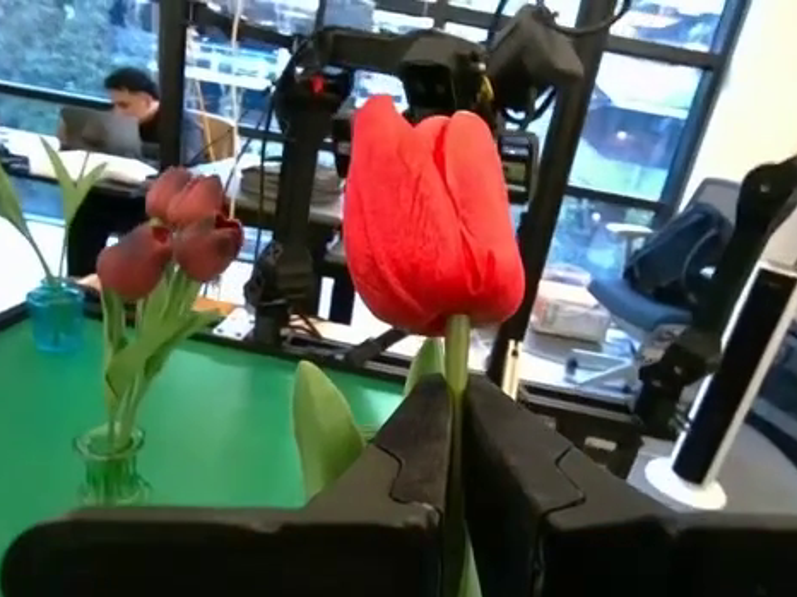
If the camera were level and pointing due south, would the dull pink-red tulip at pixel (207, 242) be toward the west or east?

East

If a spotlight sweeping sideways lit the dull pink-red tulip at pixel (207, 242) first and then the red tulip at pixel (428, 228), which way was it moving, left or right?

Right

